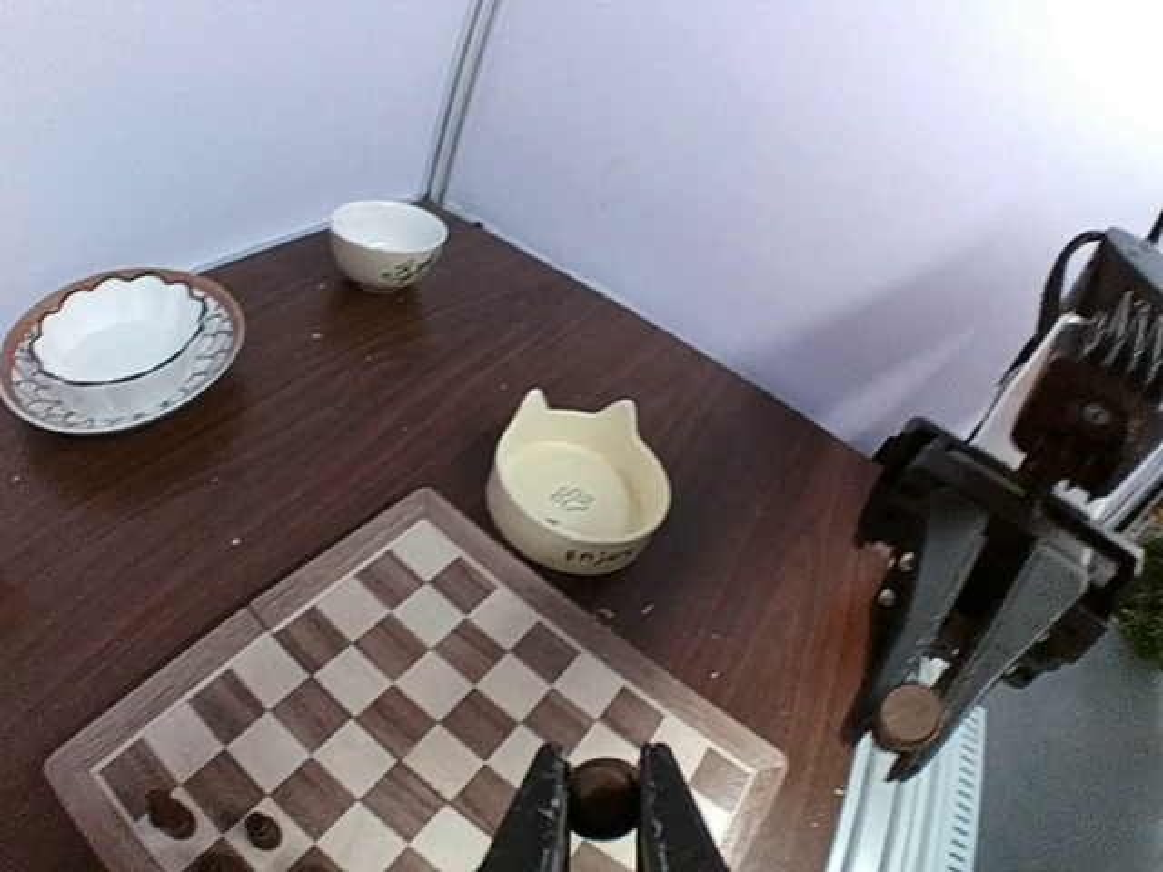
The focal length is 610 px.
For this photo, is the cream cat-shaped bowl at (578, 491) or the board closer to the camera? Answer in a sentence.
Of the cream cat-shaped bowl at (578, 491) and the board, the camera is closer to the board.
Would you mind estimating how wide the cream cat-shaped bowl at (578, 491) is? Answer in a sentence.
The span of the cream cat-shaped bowl at (578, 491) from edge to edge is 13.0 cm.
What is the depth value of the white bowl at (377, 227)? Answer in a sentence.
The distance between the lens and the white bowl at (377, 227) is 58.1 cm.
need distance the board at (373, 707) to the cream cat-shaped bowl at (578, 491)
Answer in a sentence.
The board at (373, 707) and the cream cat-shaped bowl at (578, 491) sit about 22.6 cm from each other.
